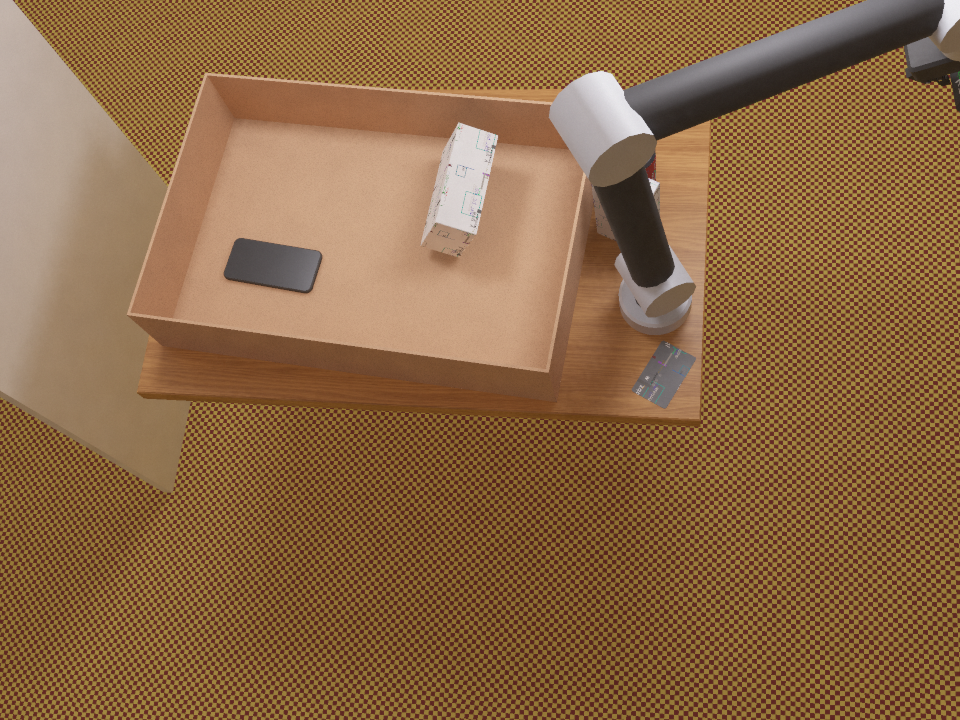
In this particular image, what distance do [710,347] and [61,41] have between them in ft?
5.709

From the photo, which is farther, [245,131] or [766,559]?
[766,559]

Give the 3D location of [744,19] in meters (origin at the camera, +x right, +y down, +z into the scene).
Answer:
(0.581, -0.748, 2.451)

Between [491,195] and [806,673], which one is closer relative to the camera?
[491,195]

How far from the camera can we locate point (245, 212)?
5.661ft

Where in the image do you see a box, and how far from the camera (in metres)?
[459,190], 1.566 metres

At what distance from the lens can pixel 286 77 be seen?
8.482 feet

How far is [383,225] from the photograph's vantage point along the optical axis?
66.13 inches

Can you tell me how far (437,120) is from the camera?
1674 millimetres

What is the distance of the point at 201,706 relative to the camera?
210.2cm

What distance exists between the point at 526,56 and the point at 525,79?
6.1cm

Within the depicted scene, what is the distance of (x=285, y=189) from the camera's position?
172.9 centimetres

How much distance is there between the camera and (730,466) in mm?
2109

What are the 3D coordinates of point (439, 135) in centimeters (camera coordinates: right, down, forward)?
(-6.2, -34.5, 171.4)

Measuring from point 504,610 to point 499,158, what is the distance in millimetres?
864

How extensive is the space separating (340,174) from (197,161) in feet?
0.707

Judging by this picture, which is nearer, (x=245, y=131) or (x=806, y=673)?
(x=245, y=131)

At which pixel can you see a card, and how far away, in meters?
(663,374), 1.532 meters

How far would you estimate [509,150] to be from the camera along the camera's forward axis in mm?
1692
